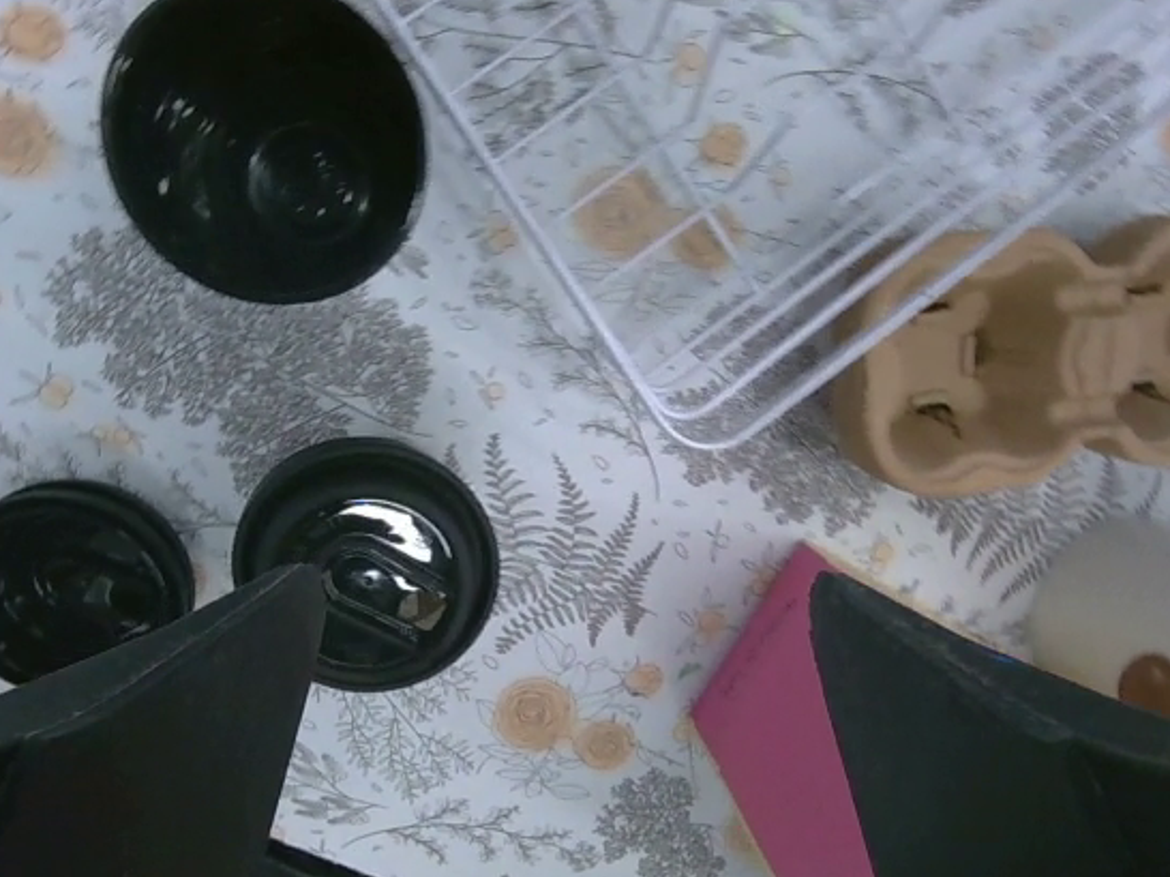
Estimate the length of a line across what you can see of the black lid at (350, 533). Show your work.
Actual size ≈ 8.6 cm
Opposite edges: (289, 459), (454, 659)
Size in the image = √((454 - 289)² + (659 - 459)²) = 259 px
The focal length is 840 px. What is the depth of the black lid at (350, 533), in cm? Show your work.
Distance from the camera = focal length · actual size / size in the image = 840 · 8.6 / 259 = 27.9 cm
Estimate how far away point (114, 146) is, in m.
0.229
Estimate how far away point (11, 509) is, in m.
0.313
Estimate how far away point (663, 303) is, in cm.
37.6
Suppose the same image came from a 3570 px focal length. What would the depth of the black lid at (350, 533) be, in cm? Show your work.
Distance from the camera = focal length · actual size / size in the image = 3570 · 8.6 / 259 = 118.5 cm
